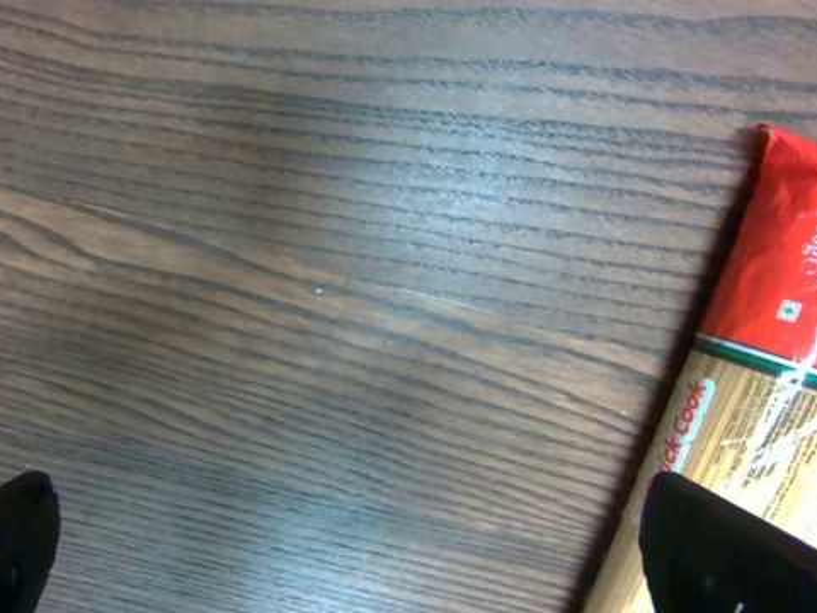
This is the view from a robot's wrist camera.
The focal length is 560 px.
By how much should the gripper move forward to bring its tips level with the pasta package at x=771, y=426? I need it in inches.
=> ~2.5 inches.
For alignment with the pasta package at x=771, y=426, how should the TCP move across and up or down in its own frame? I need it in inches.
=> Right 5.1 inches and down 1.3 inches.
